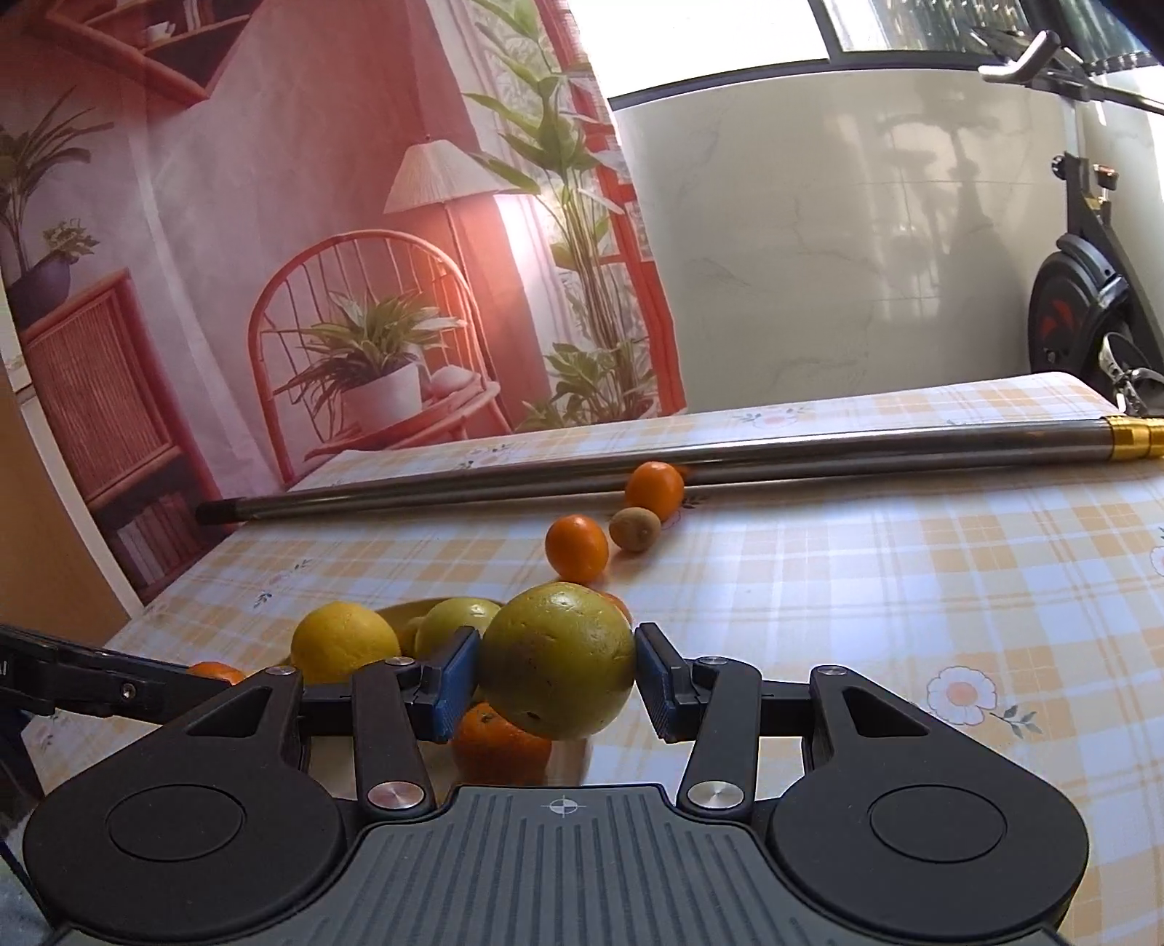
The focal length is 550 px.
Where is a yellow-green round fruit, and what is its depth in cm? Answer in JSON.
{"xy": [557, 659], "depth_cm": 11.7}
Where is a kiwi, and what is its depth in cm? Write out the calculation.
Pixel: (635, 528)
Edge pixels: (617, 512), (651, 546)
Apparent size = √((651 - 617)² + (546 - 512)²) = 48 px
Actual size ≈ 2.7 cm
Depth = focal length × actual size / apparent size = 550 × 2.7 / 48 = 30.9 cm
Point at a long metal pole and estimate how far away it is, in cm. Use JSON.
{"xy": [727, 462], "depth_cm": 33.5}
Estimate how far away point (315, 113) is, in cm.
64.0
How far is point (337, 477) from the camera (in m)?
0.632
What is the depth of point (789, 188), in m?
1.057
